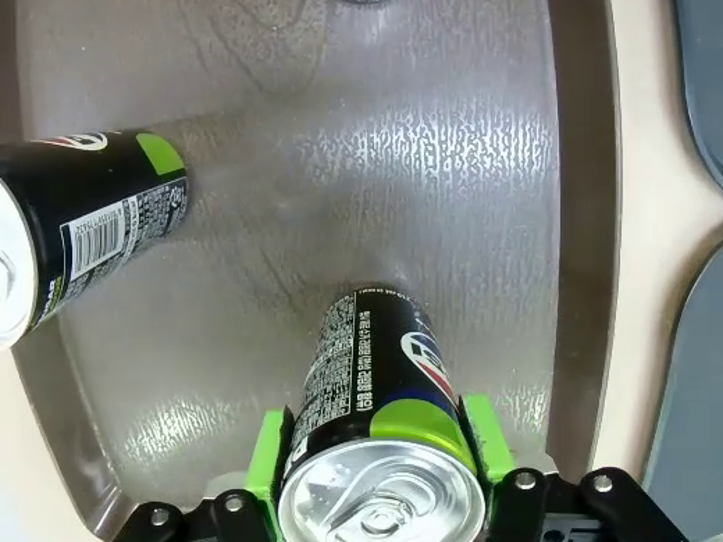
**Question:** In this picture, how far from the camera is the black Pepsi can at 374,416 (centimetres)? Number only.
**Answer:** 11.1

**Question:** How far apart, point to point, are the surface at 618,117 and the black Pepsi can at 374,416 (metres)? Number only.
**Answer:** 0.154

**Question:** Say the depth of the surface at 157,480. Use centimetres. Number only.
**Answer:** 26.0

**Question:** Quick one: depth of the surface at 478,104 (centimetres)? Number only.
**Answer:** 20.1

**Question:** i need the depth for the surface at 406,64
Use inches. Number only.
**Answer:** 7.7

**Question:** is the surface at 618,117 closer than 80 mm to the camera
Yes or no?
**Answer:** No.

